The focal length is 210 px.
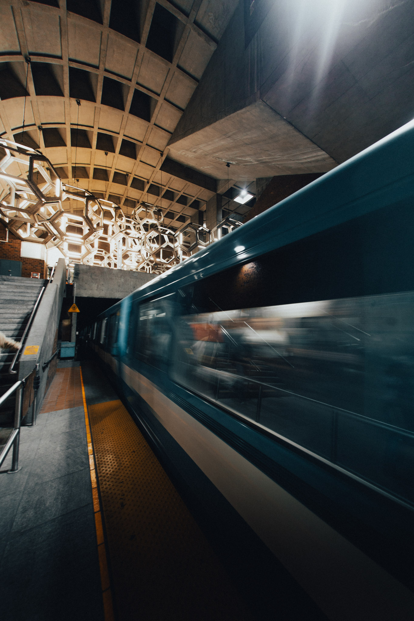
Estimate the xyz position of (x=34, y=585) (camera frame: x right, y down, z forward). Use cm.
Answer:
(-104, 166, 129)

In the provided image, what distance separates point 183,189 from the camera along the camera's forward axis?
497 inches

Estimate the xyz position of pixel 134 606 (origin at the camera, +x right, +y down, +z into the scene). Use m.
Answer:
(-0.40, 1.66, 1.20)

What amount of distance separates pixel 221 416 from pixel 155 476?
56.5 inches

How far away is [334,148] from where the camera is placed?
484 centimetres

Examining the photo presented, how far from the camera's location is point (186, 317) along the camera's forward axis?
7.06 ft

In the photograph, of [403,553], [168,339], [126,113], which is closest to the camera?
[403,553]

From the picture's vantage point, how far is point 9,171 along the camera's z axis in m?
10.3

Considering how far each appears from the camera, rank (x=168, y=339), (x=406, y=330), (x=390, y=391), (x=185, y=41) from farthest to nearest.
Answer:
(x=185, y=41)
(x=168, y=339)
(x=406, y=330)
(x=390, y=391)

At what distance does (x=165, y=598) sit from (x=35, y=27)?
11.6 meters

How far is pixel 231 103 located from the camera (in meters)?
5.29

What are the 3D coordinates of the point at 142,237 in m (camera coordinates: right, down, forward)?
(-2.98, -3.38, 9.92)

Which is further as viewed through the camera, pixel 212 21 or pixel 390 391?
pixel 212 21

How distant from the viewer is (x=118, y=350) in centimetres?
464

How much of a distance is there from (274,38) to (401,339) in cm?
623

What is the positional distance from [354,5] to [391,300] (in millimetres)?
5107

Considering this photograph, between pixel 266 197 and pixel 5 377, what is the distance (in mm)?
8559

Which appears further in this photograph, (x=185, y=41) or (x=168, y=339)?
(x=185, y=41)

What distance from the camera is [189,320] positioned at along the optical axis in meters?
2.15

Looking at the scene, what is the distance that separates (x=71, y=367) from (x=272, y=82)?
1007 centimetres

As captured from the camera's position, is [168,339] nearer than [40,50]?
Yes

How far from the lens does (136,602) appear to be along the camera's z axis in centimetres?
122

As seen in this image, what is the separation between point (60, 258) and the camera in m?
7.98
